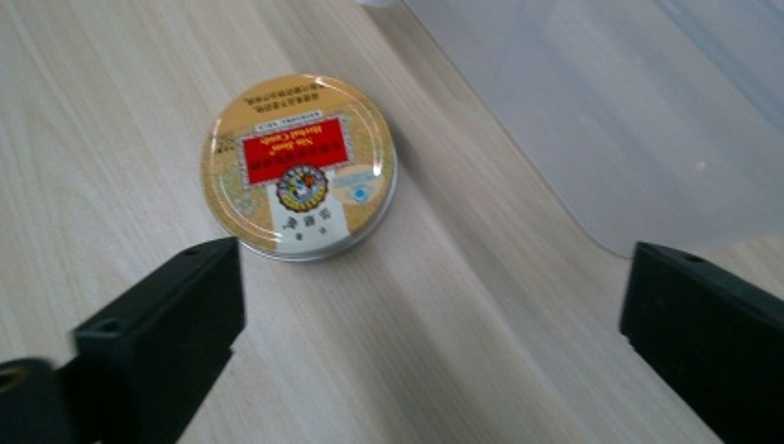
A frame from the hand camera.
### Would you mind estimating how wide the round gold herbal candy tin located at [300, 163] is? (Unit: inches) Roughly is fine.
3 in

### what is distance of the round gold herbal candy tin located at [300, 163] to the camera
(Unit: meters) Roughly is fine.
0.14 m

